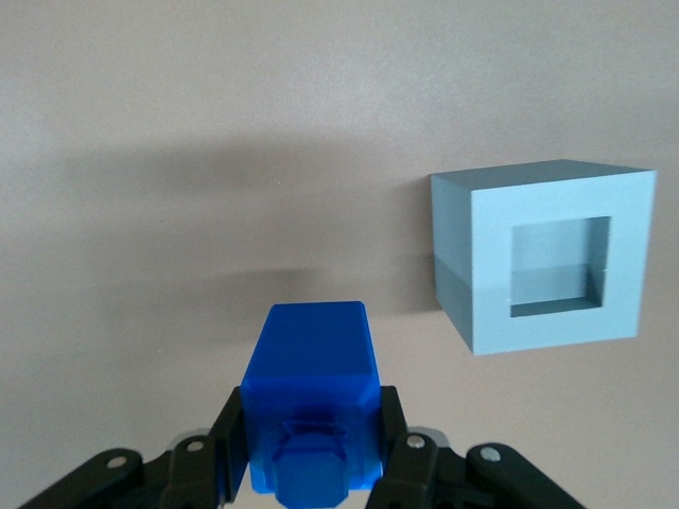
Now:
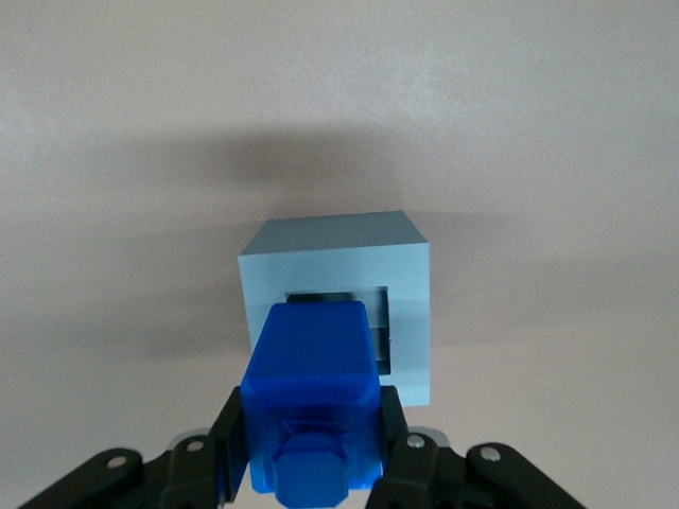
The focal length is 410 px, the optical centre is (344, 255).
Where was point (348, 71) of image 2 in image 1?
[520, 19]
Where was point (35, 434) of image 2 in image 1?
[181, 405]
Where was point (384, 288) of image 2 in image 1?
[593, 223]
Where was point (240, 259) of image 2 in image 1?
[472, 194]
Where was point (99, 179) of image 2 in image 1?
[266, 137]
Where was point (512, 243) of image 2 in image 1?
[664, 188]
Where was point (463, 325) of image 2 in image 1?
hidden
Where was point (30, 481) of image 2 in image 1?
hidden
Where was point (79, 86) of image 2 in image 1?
[254, 41]
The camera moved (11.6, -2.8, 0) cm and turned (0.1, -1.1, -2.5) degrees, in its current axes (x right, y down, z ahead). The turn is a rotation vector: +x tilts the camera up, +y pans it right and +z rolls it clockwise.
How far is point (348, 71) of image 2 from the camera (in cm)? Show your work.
Same point in image 1: (520, 19)
Lens distortion: small
With the camera's turn undone = (520, 19) rotated by (-0.1, 1.1, 2.5) degrees = (539, 26)
Disparity in x = 539 − 348 = 191 px
Pixels from centre = 539 − 344 = 195 px
Depth = (focal length × move right − pixels from centre × move ahead) ÷ disparity = (410 × 11.6 − 195 × 0) ÷ 191 = (4756 − 0) ÷ 191 = 4756 ÷ 191 = 24.9 cm
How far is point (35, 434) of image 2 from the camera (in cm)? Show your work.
Same point in image 1: (181, 405)
Lens distortion: small
With the camera's turn undone = (181, 405) rotated by (-0.1, 1.1, 2.5) degrees = (184, 398)
Disparity in x = 184 − 35 = 149 px
Pixels from centre = 184 − 344 = -160 px
Depth = (focal length × move right − pixels from centre × move ahead) ÷ disparity = (410 × 11.6 − (-160) × 0) ÷ 149 = (4756 − 0) ÷ 149 = 4756 ÷ 149 = 31.9 cm
